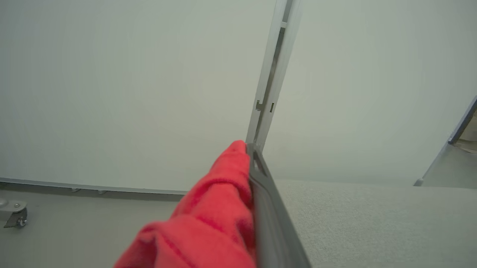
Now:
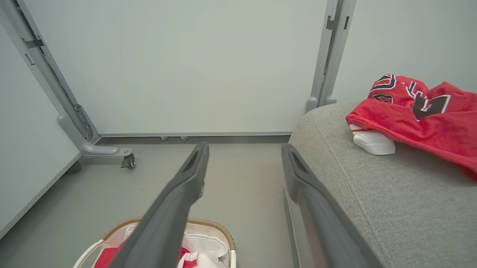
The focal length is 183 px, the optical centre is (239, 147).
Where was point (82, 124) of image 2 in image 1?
out of view
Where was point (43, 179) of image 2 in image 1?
out of view
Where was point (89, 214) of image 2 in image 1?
out of view
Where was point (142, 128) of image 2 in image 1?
[46, 176]
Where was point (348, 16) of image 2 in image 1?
[273, 103]
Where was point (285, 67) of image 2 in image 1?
[219, 134]
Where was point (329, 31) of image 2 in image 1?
[258, 111]
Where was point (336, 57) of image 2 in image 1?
[263, 132]
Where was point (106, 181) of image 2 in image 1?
out of view
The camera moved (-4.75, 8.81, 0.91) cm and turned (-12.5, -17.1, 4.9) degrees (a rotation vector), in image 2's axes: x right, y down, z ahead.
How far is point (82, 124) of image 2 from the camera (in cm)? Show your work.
In image 1: out of view, so can't triangulate
Depth by eye ≈ 82.3 cm
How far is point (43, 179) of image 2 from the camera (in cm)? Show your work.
In image 1: out of view, so can't triangulate
Depth by eye ≈ 61.4 cm
